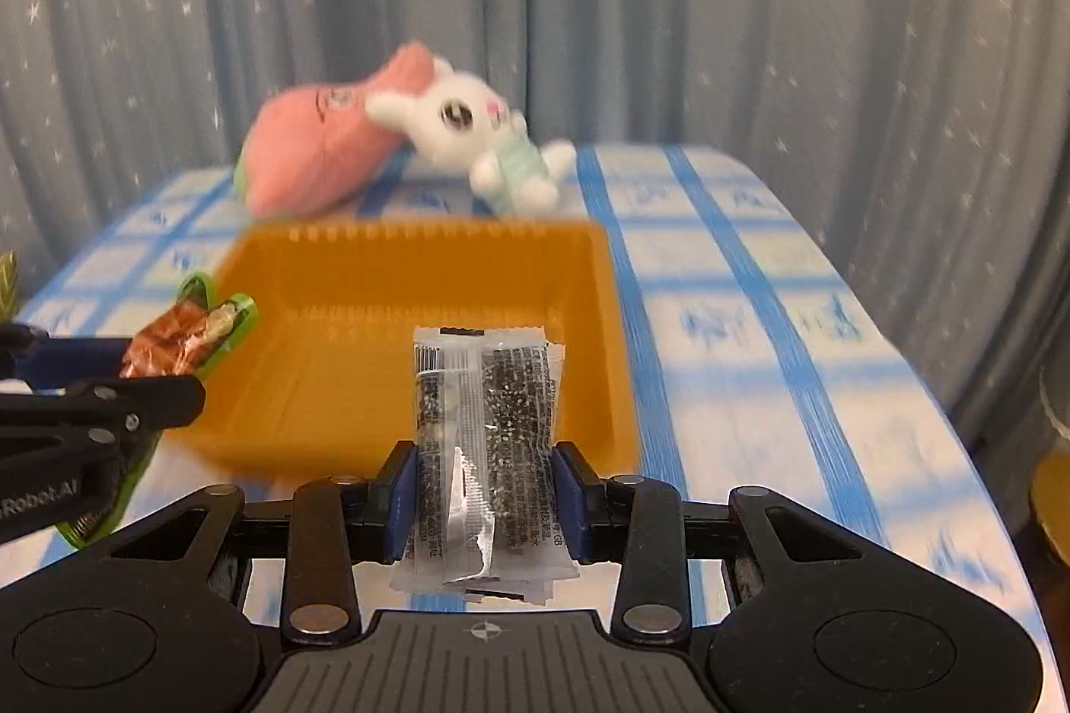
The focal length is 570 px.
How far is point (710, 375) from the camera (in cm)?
35.9
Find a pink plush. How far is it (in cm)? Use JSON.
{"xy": [310, 151], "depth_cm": 49.9}
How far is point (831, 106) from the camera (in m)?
0.67
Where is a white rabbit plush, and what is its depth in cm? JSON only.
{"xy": [458, 123], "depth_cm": 46.9}
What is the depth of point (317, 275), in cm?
41.7
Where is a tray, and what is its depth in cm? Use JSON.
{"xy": [315, 395], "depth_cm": 36.3}
